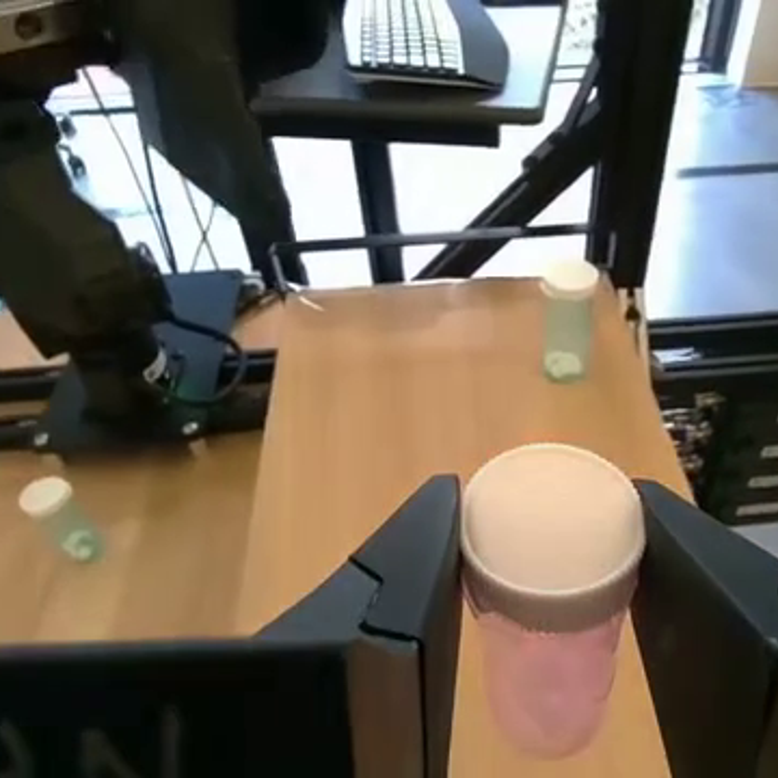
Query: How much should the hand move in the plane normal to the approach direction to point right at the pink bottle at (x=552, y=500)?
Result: Slide 0.1 centimetres left and 0.5 centimetres up.
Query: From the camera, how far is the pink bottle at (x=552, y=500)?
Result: About 10.4 centimetres from the camera.
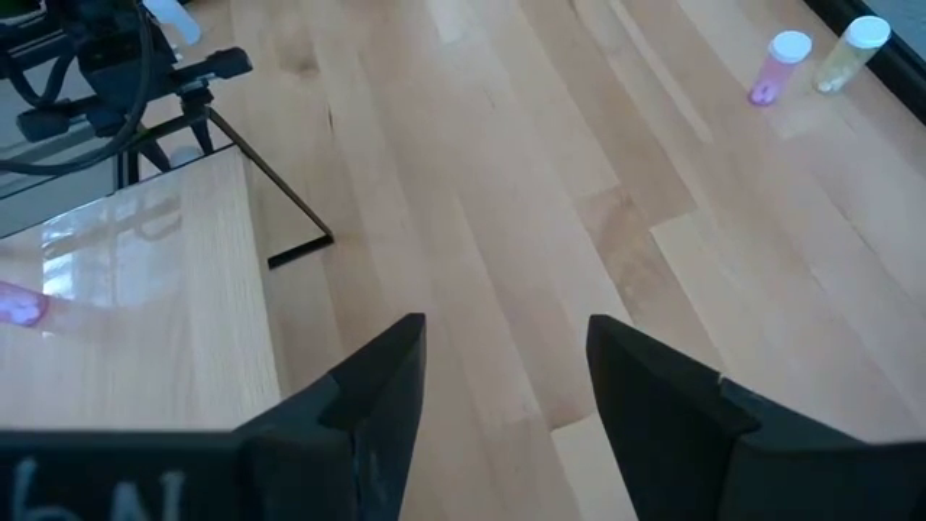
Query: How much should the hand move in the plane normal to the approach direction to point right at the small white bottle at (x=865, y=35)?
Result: Slide 30.5 centimetres right and 9.1 centimetres up.
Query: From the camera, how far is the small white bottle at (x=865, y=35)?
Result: About 35.7 centimetres from the camera.
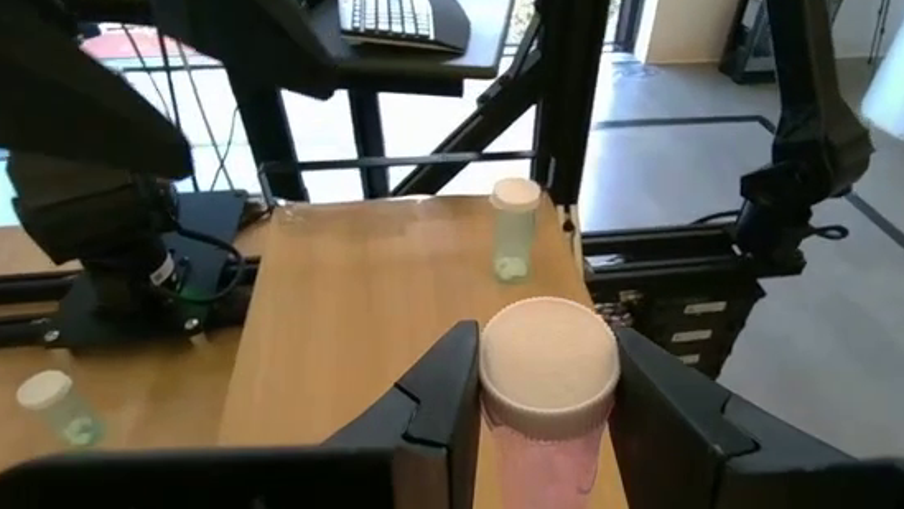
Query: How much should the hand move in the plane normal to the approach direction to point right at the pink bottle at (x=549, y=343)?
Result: Slide 0.1 centimetres left and 0.5 centimetres up.
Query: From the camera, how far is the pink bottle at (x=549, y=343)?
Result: About 10.4 centimetres from the camera.
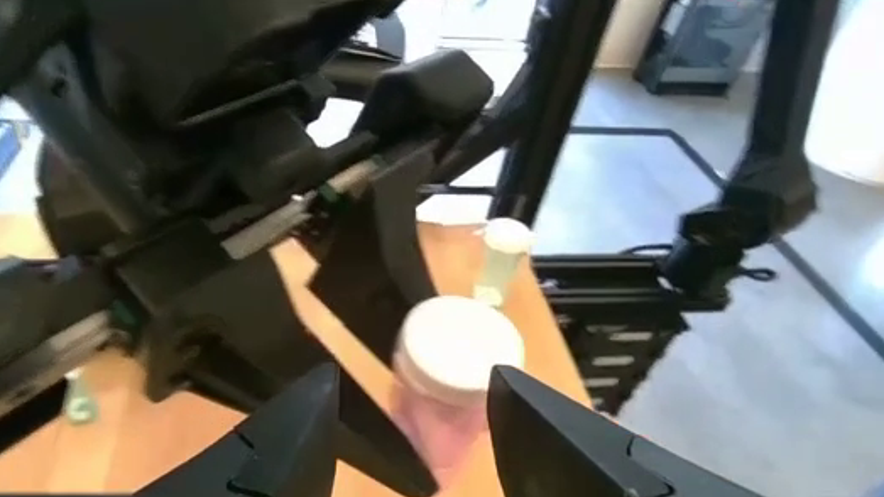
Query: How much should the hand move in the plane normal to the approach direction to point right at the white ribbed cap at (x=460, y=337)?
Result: Slide 1.1 centimetres right and 0.5 centimetres up.
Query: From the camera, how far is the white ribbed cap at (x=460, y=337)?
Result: About 12.3 centimetres from the camera.
